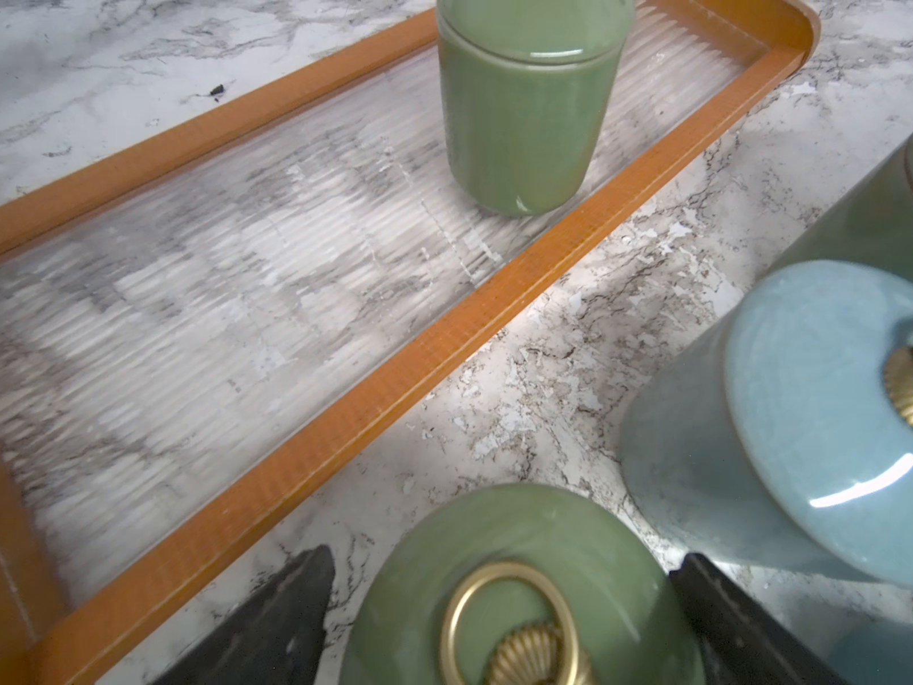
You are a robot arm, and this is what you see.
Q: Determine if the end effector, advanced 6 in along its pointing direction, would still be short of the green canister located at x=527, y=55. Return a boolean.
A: false
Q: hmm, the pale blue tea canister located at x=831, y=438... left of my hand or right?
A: right
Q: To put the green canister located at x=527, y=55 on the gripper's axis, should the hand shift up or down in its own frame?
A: up
